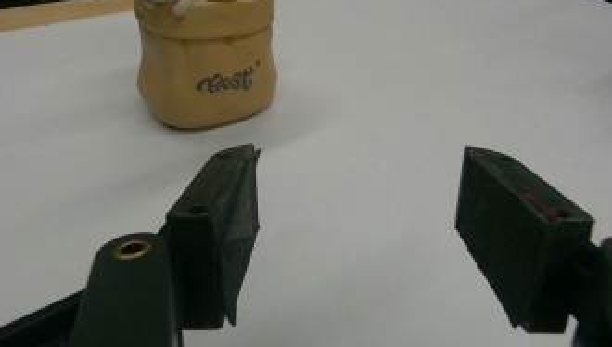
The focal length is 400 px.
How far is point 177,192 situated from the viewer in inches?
8.39

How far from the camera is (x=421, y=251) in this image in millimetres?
197

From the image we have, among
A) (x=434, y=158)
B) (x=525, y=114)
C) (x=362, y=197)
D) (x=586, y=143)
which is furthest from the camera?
(x=525, y=114)

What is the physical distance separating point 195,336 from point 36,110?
187 mm

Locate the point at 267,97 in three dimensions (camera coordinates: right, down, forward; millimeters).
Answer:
(-24, -49, 261)

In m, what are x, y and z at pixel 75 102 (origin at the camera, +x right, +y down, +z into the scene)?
(-0.148, -0.045, 0.261)

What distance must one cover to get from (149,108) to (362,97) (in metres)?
0.145

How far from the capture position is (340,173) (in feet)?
0.762

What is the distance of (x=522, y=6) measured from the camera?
459 mm

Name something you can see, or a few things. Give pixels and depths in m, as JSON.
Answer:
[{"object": "cup", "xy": [204, 47], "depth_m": 0.213}]

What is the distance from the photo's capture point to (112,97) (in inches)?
10.57

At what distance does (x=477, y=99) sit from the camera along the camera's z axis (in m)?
0.303

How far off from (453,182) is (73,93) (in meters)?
0.250

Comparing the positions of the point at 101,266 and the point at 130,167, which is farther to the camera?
the point at 130,167

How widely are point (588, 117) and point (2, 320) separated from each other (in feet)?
1.222

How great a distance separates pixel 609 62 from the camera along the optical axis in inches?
14.59

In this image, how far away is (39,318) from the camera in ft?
0.206

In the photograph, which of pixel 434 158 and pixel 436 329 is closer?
pixel 436 329
